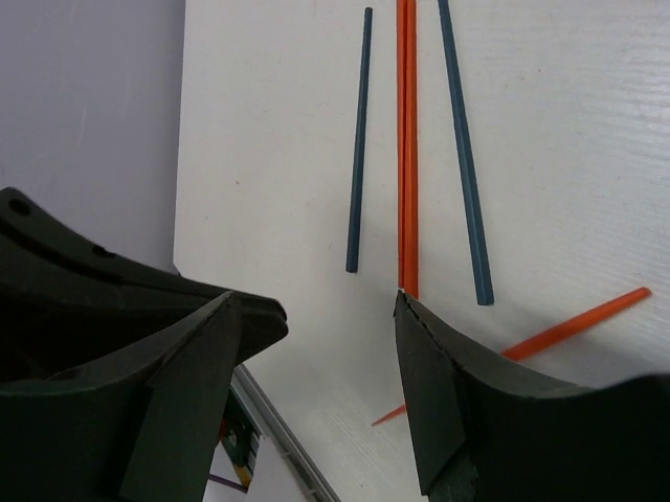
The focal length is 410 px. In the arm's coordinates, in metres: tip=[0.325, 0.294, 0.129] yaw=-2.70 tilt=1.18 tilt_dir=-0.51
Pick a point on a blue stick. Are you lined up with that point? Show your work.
Blue stick: pixel (471, 196)
Spot straight below the gripper: (499, 286)
Offset right in the picture: about -0.015 m
Offset up in the picture: about 0.048 m
Picture right, in the arm's axes = (cos(yaw), sin(yaw)) = (cos(-2.70), sin(-2.70)) = (-0.904, -0.427)
Picture up, in the arm's axes = (-sin(yaw), cos(yaw)) = (0.427, -0.904)
Move = offset right * picture right + offset up * picture up = -0.015 * (-0.904, -0.427) + 0.048 * (0.427, -0.904) = (0.034, -0.037) m
Goal = tip + move = (0.325, 0.294) + (0.034, -0.037) = (0.359, 0.257) m
Distance to move = sqrt(0.034^2 + (-0.037)^2) = 0.050 m
Lined up (within 0.02 m)? 0.050 >= 0.02, so no
